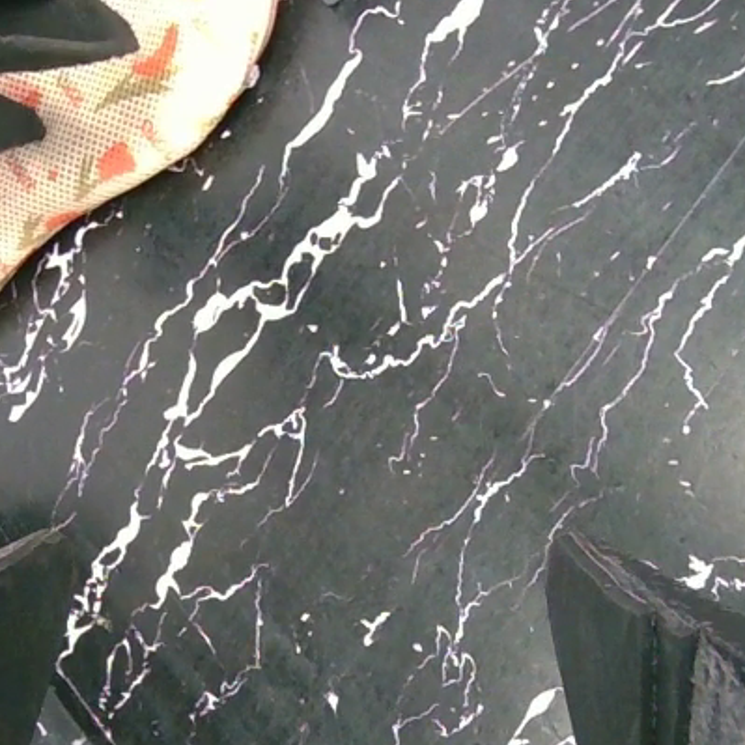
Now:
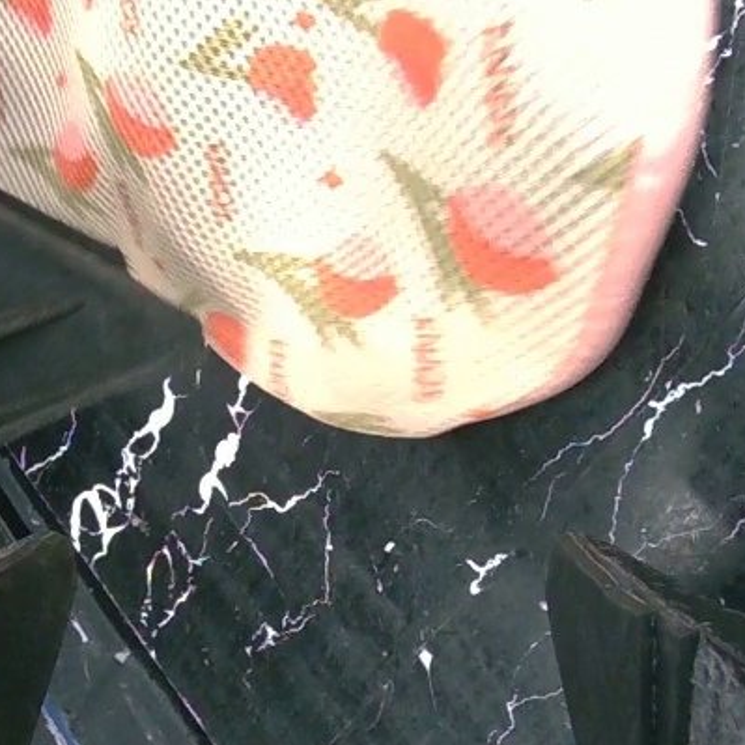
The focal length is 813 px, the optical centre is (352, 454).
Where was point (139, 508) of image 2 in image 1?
[104, 610]
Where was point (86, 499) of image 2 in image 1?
hidden
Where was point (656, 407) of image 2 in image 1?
[481, 500]
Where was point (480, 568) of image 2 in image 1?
[371, 624]
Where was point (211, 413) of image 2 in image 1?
[169, 528]
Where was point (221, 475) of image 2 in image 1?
[175, 575]
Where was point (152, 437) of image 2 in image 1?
[118, 551]
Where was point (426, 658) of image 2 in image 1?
[333, 700]
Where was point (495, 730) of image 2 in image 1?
out of view
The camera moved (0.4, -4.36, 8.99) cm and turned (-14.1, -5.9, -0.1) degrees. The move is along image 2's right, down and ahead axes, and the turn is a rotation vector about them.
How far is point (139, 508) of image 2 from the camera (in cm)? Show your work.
In image 1: (104, 610)
Lens distortion: small
With the camera's turn undone = (104, 610) rotated by (14.1, 5.9, 0.1) degrees = (196, 406)
Shift in y = 406 - 508 = -102 px
Pixels from centre = 406 - 454 = -48 px
Depth = (focal length * move down - pixels from centre * move ahead) / shift = (813 * (-4.36) - (-48) * 8.99) / (-102) = (-3544.68 - (-431.52)) / (-102) = -3113.16 / (-102) = 30.5 cm
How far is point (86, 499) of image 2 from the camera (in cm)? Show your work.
In image 1: hidden, so can't triangulate
Depth ≈ 32.5 cm
